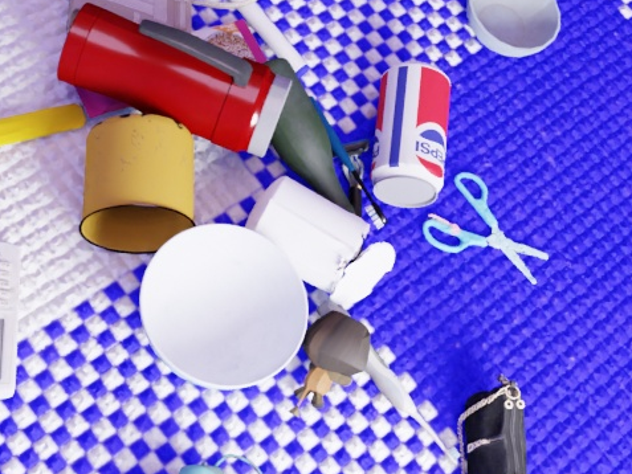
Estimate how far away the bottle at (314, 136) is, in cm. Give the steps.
Edges: (276, 57), (332, 202)
Real size across the line of sight ~ 14.8 cm
Size in pixels = sqrt((332 - 276)**2 + (202 - 57)**2) = 155 px
Focal length ~ 1220 px
Depth = focal length * real size / size in pixels = 1220 * 14.8 / 155 = 116.5 cm
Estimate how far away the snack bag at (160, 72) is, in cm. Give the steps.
Edges: (66, 33), (278, 118)
Real size across the line of sight ~ 22.0 cm
Size in pixels = sqrt((278 - 66)**2 + (118 - 33)**2) = 228 px
Depth = focal length * real size / size in pixels = 1220 * 22.0 / 228 = 117.7 cm
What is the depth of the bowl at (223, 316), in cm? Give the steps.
Edges: (138, 306), (309, 306)
Real size across the line of sight ~ 14.7 cm
Size in pixels = 309 - 138 = 171 px
Depth = focal length * real size / size in pixels = 1220 * 14.7 / 171 = 104.9 cm
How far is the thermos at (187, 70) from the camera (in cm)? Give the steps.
Edges: (67, 33), (277, 121)
Real size across the line of sight ~ 20.5 cm
Size in pixels = sqrt((277 - 67)**2 + (121 - 33)**2) = 228 px
Depth = focal length * real size / size in pixels = 1220 * 20.5 / 228 = 109.7 cm
